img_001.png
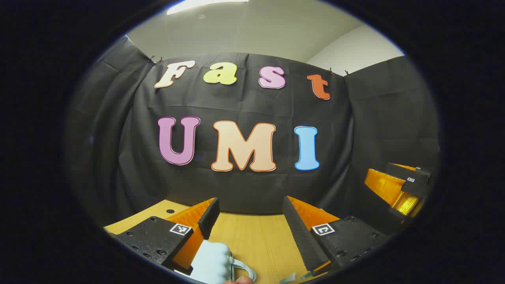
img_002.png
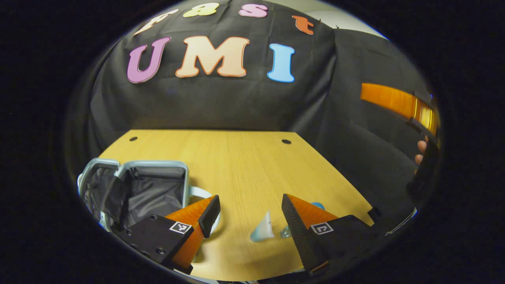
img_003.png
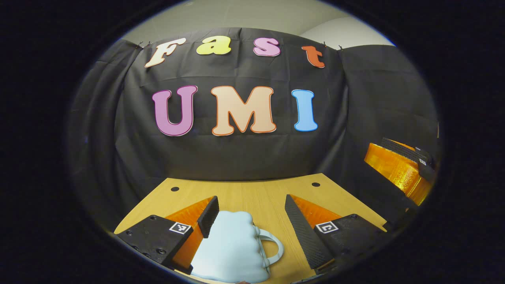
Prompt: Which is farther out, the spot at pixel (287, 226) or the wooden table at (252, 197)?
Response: the wooden table at (252, 197)

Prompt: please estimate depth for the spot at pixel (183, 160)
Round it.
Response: 64 centimeters

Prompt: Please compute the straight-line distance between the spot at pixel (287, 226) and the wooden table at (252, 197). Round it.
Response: 25 centimeters

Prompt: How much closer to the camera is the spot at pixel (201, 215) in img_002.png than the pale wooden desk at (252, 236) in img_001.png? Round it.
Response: 36 centimeters

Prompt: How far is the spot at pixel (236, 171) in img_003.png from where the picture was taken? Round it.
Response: 69 centimeters

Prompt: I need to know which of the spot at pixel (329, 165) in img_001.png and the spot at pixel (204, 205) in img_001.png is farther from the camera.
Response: the spot at pixel (329, 165) in img_001.png

